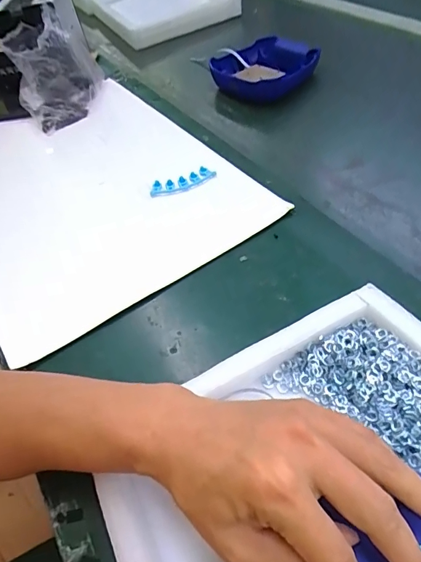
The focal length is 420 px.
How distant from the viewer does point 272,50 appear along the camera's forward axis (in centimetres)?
84.4

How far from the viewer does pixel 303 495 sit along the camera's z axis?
0.205 m

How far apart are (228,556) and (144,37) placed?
1030 millimetres

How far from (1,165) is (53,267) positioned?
339mm

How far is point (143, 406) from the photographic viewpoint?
0.287 meters

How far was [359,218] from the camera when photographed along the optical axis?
1.672 feet

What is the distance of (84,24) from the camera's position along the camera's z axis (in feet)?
3.337

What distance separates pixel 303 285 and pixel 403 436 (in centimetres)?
19.1

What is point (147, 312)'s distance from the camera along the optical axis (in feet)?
1.485

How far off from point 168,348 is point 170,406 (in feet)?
0.479

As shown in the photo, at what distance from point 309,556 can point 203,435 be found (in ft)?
0.270

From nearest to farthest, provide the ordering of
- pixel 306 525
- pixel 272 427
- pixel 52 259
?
pixel 306 525 → pixel 272 427 → pixel 52 259

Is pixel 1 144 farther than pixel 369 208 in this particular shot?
Yes

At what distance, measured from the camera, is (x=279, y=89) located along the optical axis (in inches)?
29.41

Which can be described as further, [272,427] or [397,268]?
[397,268]

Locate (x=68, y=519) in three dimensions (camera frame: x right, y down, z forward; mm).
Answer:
(-113, 190, 331)

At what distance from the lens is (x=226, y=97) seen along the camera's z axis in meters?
0.740

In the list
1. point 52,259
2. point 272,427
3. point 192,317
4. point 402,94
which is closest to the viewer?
point 272,427

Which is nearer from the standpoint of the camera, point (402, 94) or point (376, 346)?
point (376, 346)

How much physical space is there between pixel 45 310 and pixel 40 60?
673 mm

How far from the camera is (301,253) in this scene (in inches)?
19.19

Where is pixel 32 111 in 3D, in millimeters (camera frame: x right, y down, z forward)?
(-328, -312, 767)

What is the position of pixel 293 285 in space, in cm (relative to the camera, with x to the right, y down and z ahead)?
(9.2, 0.5, 46.2)
